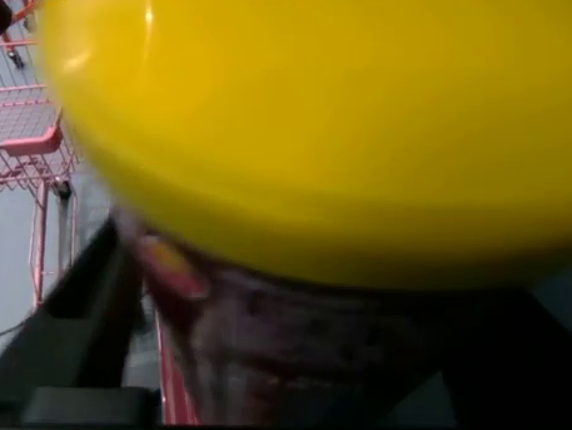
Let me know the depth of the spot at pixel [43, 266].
121 centimetres
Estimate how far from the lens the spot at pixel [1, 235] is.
127 centimetres
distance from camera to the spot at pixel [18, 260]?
122 centimetres
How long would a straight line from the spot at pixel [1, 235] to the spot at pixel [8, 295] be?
24 centimetres
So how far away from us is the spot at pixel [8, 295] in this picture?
115 centimetres
